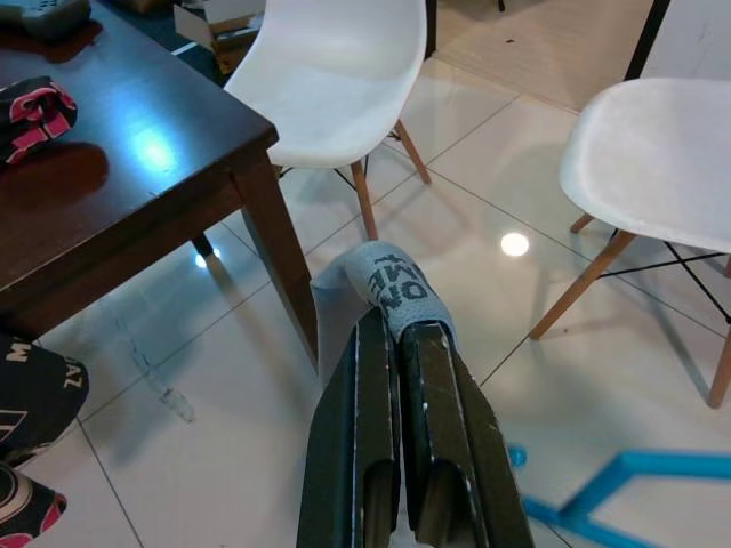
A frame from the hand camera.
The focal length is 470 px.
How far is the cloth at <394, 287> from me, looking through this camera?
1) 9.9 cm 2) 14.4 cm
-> 1
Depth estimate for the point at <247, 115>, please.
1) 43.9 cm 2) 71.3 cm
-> 1
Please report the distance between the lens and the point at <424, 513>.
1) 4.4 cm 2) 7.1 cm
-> 2
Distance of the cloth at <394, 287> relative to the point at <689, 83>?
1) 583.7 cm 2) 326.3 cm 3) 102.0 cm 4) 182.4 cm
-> 3
